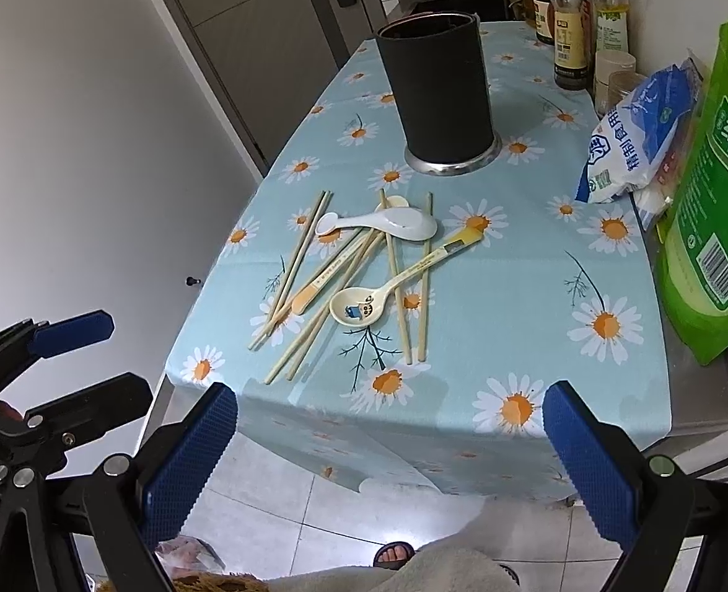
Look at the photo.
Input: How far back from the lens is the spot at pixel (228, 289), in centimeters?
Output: 41 cm.
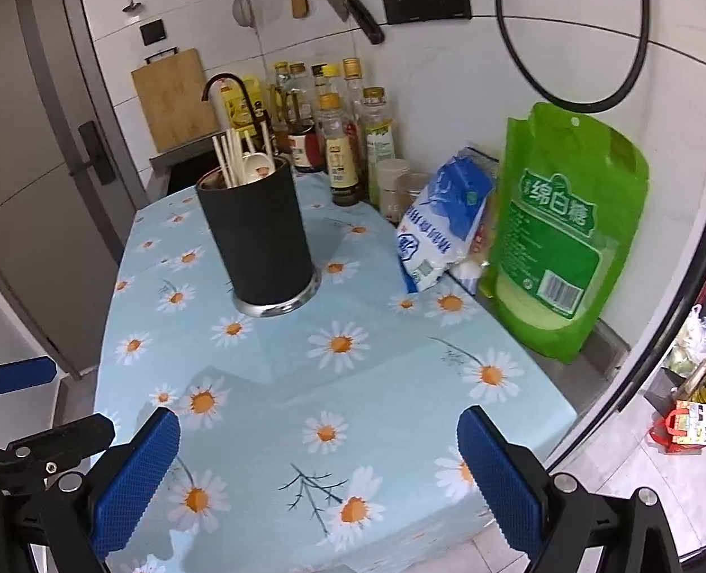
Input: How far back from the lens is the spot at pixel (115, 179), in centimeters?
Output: 110 cm.
